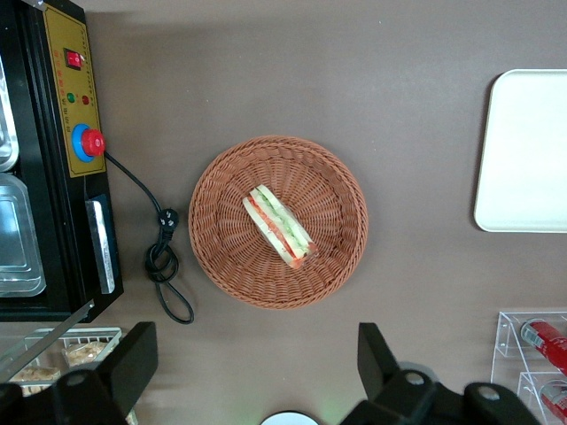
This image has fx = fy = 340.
In this picture, how far from the camera is the basket at (221, 266), in centimeters?
60.0
